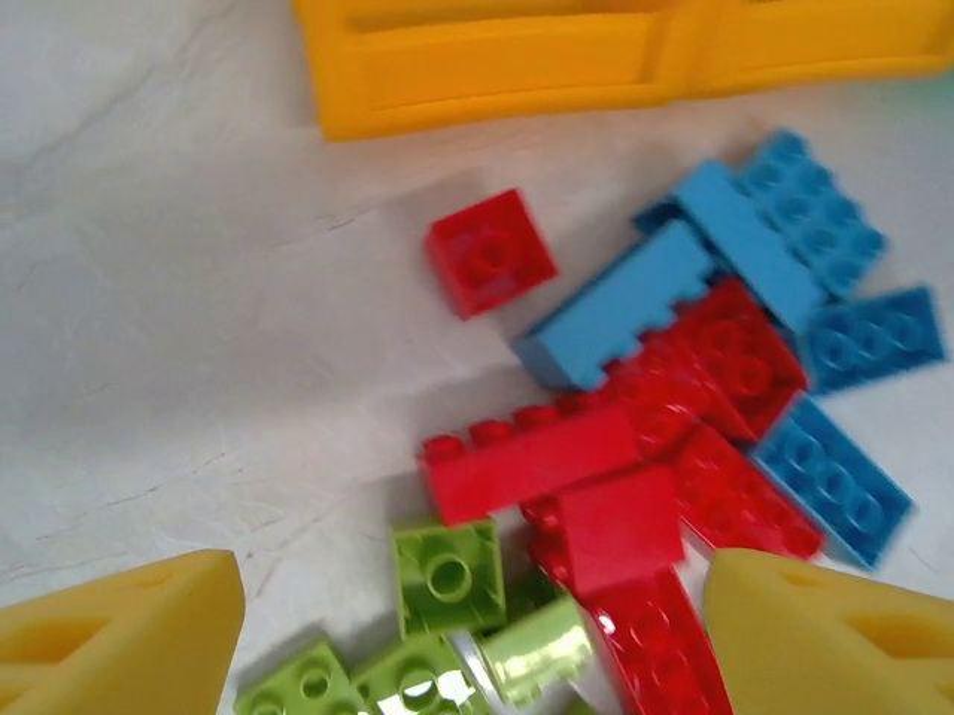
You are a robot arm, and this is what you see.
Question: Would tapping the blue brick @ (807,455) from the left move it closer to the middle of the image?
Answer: no

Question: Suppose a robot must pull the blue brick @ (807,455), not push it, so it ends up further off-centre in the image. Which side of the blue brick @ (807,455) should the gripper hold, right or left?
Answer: right

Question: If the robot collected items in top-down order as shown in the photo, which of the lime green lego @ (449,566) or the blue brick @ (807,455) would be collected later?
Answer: the lime green lego

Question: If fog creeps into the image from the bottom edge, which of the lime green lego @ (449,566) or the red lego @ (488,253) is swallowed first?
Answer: the lime green lego

